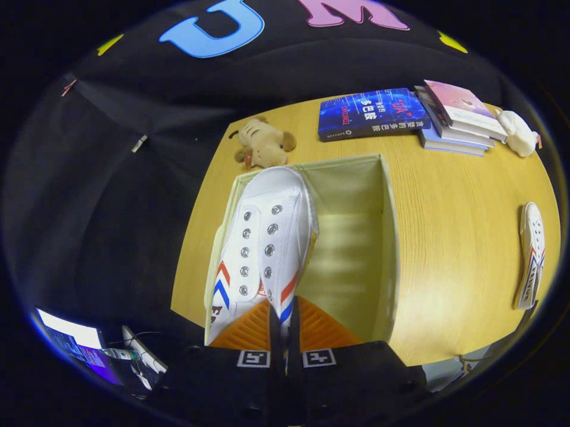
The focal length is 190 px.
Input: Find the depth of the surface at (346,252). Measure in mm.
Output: 318
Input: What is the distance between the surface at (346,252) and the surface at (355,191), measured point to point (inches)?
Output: 5.0
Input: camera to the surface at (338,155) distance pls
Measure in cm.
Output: 42.7
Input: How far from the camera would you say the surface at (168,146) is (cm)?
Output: 82.7
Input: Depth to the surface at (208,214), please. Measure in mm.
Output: 541
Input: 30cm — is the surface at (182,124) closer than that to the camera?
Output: no
